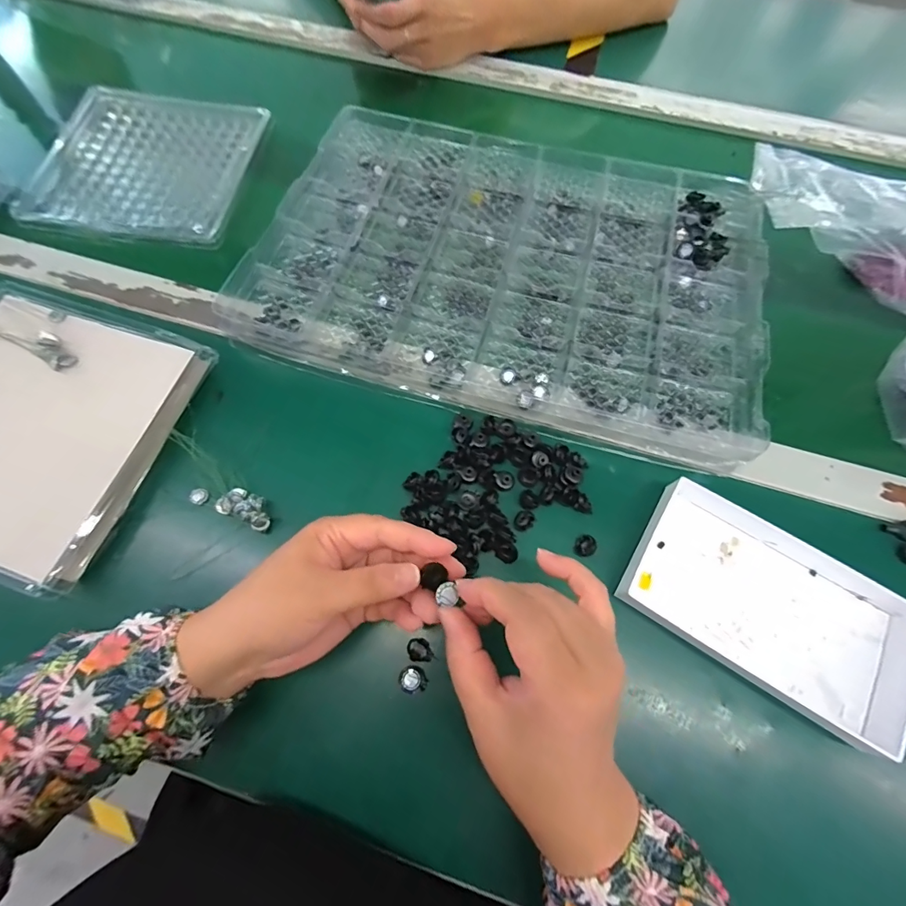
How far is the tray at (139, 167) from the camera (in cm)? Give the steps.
Endpoints: (10, 214), (269, 114)
Real span ≈ 30.7 cm
Span in pixels = √((269 − 10)² + (214 − 114)²) = 278 px
Focal length ≈ 420 px
Depth = focal length × real span ÷ span in pixels = 420 × 30.7 ÷ 278 = 46.4 cm
